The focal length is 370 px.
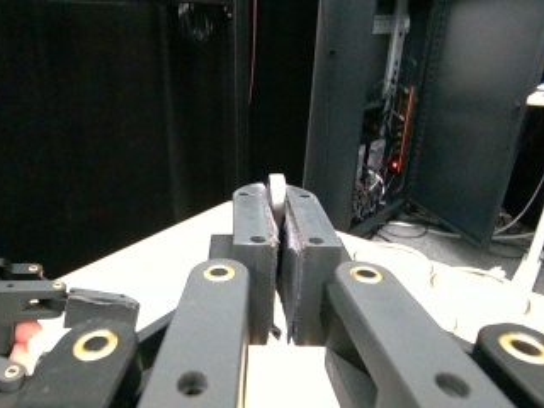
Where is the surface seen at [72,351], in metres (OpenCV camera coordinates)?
(-0.029, 0.021, 0.051)

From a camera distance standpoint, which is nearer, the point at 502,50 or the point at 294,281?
the point at 294,281

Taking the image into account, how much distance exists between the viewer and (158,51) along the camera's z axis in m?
1.265

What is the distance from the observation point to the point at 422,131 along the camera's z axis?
1875 millimetres

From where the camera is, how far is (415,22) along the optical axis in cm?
174.4

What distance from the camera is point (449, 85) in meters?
1.689

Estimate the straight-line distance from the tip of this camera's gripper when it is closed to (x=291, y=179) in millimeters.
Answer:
1409

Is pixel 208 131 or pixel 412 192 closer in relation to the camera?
pixel 208 131

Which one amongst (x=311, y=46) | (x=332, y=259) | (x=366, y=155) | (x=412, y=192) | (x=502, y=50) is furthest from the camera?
(x=412, y=192)

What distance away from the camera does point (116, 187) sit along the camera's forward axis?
1.300 metres

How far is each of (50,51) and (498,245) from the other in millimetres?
1981

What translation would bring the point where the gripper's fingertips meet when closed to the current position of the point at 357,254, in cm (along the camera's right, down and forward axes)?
(12.0, 6.4, 41.7)

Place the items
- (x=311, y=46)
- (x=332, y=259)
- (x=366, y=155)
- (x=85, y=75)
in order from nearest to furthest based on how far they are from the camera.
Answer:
(x=332, y=259), (x=85, y=75), (x=311, y=46), (x=366, y=155)

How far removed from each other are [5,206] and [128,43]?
64.5cm

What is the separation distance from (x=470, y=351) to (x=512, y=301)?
0.461 metres

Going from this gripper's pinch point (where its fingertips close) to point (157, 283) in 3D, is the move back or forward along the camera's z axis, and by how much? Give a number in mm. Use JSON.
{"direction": "forward", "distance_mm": 342}

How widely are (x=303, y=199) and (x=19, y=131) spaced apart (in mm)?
1196

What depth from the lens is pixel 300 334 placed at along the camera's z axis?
0.084 m

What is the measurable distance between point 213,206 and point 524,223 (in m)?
1.435

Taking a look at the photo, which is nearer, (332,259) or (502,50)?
(332,259)

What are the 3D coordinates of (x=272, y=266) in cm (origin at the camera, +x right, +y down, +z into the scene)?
(0.0, 1.4, 8.2)

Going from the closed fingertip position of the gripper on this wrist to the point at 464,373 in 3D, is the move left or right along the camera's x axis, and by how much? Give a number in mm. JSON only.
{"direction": "right", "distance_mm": 27}

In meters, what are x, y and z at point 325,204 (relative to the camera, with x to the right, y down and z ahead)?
(0.235, 0.004, 1.678)

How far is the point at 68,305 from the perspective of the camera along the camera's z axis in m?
0.181

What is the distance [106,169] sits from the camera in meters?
1.251

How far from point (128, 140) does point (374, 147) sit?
1.184 meters

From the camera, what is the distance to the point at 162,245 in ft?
1.803
